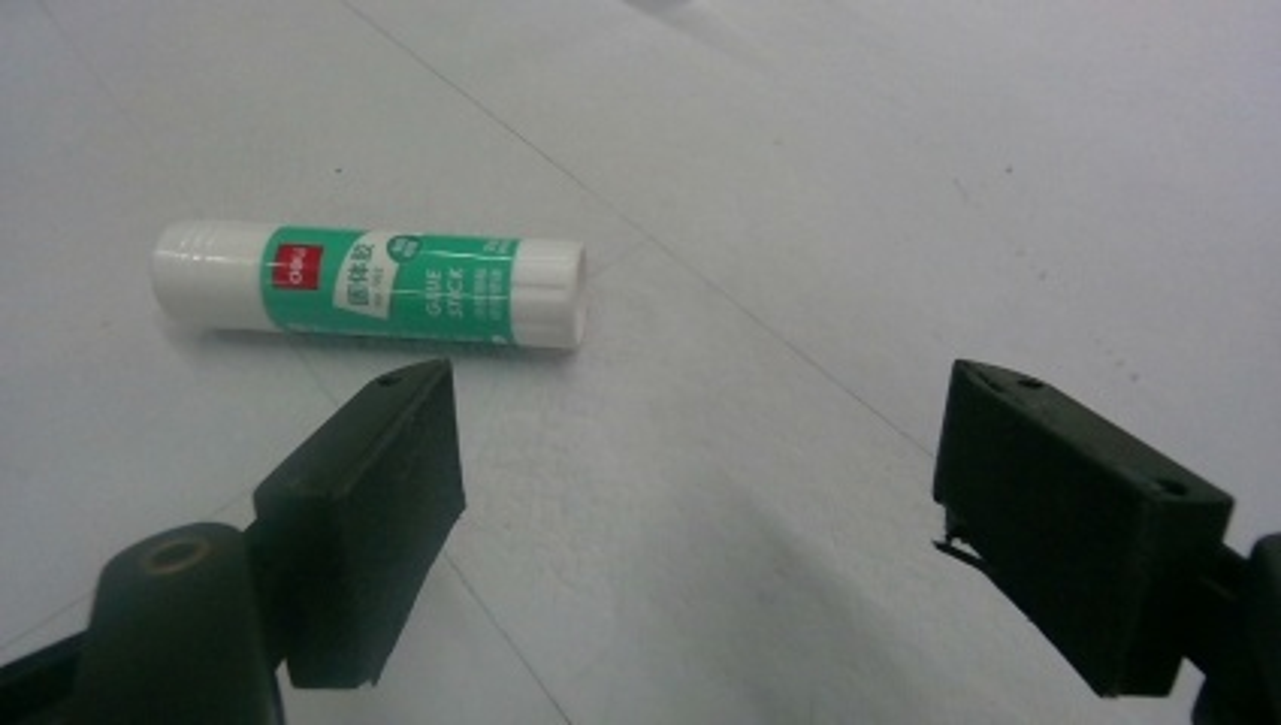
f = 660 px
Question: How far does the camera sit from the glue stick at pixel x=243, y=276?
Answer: 14.4 centimeters

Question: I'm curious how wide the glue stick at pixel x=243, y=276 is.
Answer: 2.2 centimeters

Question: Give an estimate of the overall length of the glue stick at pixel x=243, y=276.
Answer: 9.6 centimeters

